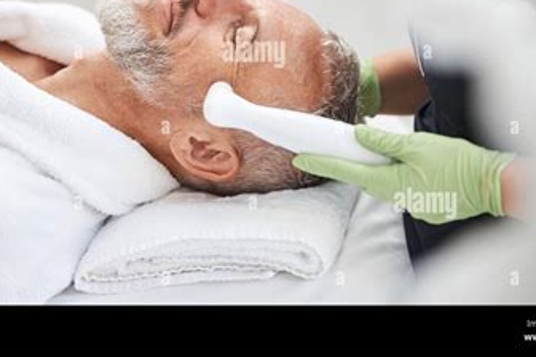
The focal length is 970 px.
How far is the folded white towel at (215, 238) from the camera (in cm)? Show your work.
Edges: (88, 247), (347, 228)
Actual span: about 28.3 cm
Span in the image = sqrt((347 - 88)^2 + (247 - 228)^2) = 260 px
Depth = focal length * actual span / span in the image = 970 * 28.3 / 260 = 105.6 cm
